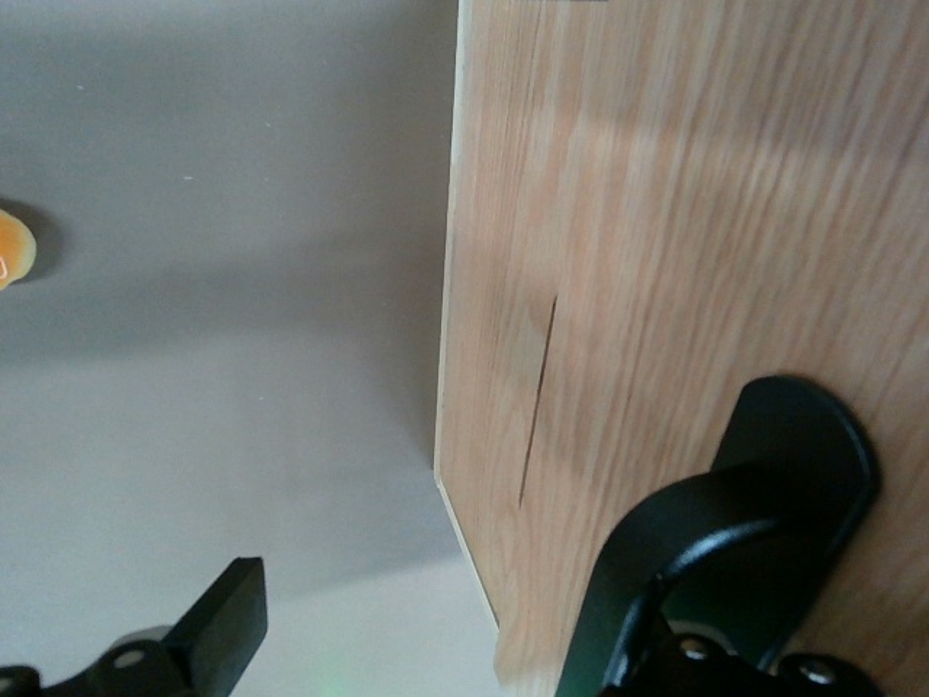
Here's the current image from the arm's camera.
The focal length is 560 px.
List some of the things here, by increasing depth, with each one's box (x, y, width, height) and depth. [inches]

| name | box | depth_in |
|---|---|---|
| light wooden board | [437, 0, 492, 697] | 6.0 |
| orange object | [0, 211, 36, 79] | 10.1 |

